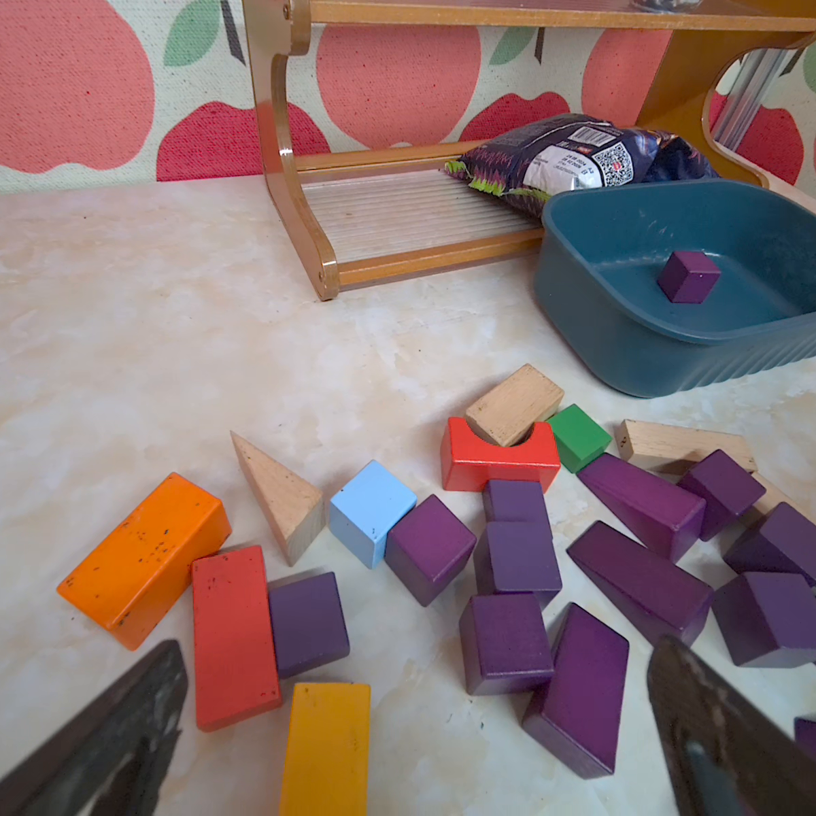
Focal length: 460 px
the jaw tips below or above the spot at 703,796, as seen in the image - above
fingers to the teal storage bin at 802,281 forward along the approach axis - 29.9 centimetres
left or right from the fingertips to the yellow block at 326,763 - left
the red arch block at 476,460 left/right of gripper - right
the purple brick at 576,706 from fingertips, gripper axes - 6.3 centimetres to the right, then 8.9 centimetres down, then 4.3 centimetres forward
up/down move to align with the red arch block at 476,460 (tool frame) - 4.4 centimetres down
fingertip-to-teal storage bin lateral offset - 31.0 centimetres to the right
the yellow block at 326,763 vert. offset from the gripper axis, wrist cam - 9.0 centimetres down
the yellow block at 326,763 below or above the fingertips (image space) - below
